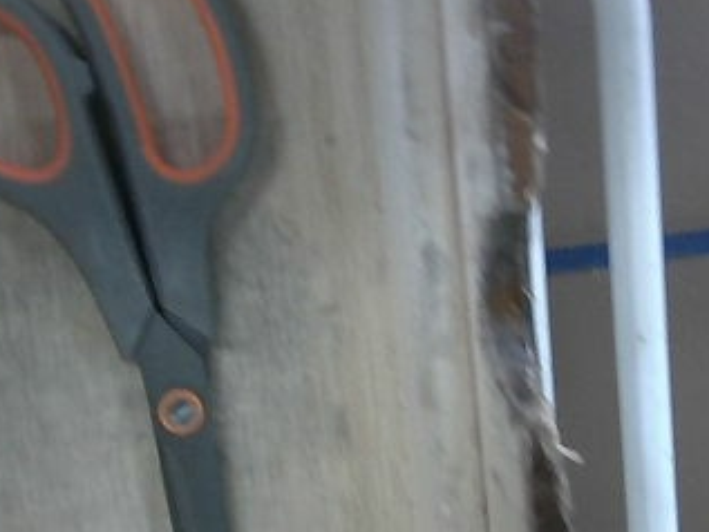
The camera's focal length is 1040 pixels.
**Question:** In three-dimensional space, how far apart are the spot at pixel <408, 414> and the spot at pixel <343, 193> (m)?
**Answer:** Around 0.057 metres.

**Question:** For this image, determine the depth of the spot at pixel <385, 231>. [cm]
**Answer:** Roughly 25.8 centimetres from the viewpoint.

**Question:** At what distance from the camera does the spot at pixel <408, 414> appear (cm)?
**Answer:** The camera is 25.7 centimetres from the spot at pixel <408, 414>.

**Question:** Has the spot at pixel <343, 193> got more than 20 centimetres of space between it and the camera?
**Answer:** yes

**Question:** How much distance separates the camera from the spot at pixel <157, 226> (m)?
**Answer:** Roughly 0.241 metres.

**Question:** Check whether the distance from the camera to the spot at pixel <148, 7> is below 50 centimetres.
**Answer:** yes

